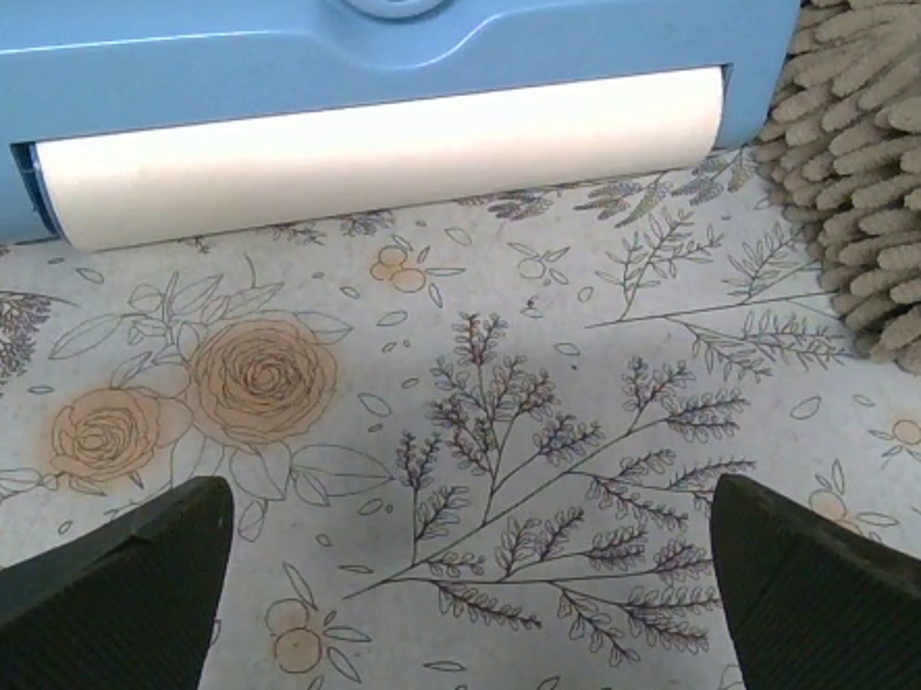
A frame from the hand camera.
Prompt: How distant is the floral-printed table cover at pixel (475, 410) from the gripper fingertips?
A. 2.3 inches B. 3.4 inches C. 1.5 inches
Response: A

